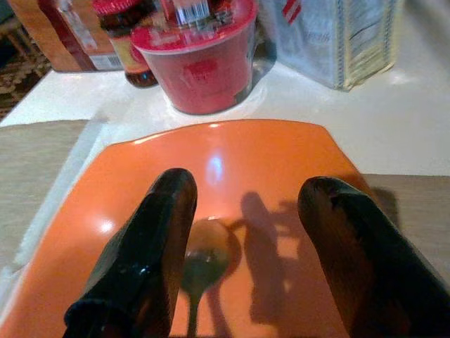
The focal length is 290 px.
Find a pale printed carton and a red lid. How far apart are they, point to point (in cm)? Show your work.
Pale printed carton: at (344, 39), depth: about 22.3 cm
Red lid: at (242, 15), depth: about 25.3 cm
Offset in the image plane: about 8.5 cm
Depth offset = 25.3 - 22.3 = 3.0 cm
Straight-line distance = sqrt(offset in the image plane^2 + depth offset^2) = sqrt(8.5^2 + 3.0^2) = 9.0 cm
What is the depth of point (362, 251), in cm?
6.3
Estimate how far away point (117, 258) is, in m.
0.060
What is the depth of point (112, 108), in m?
0.370
